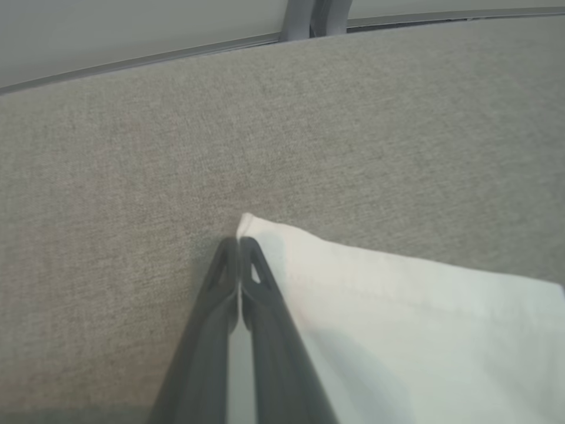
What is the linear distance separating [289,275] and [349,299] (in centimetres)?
2.4

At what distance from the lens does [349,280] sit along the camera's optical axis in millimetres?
115

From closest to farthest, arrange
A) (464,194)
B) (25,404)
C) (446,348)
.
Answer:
(25,404) → (446,348) → (464,194)

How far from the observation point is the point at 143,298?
98mm

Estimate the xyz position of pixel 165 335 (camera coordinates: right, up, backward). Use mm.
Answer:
(-39, -42, -95)

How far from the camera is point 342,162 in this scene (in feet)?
0.436

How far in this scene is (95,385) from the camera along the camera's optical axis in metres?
0.086

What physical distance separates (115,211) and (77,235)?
0.016 m

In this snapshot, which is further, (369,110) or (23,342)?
(369,110)

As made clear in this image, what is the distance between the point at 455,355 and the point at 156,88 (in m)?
0.169

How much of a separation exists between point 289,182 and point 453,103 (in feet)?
0.341

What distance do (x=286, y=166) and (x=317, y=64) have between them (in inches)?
2.76

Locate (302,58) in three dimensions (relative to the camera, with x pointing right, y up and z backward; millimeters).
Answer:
(11, 84, -160)

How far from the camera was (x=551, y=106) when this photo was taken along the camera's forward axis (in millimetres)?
176

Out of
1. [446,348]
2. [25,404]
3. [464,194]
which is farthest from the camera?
[464,194]

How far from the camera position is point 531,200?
145 mm

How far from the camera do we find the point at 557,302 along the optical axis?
0.124 m

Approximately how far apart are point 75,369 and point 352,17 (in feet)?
2.113

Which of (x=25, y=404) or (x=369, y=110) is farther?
(x=369, y=110)

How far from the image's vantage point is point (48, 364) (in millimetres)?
85

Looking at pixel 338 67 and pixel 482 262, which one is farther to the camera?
pixel 338 67

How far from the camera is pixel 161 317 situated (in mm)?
97

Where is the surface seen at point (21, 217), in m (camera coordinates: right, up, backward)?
(-0.101, -0.002, -0.100)
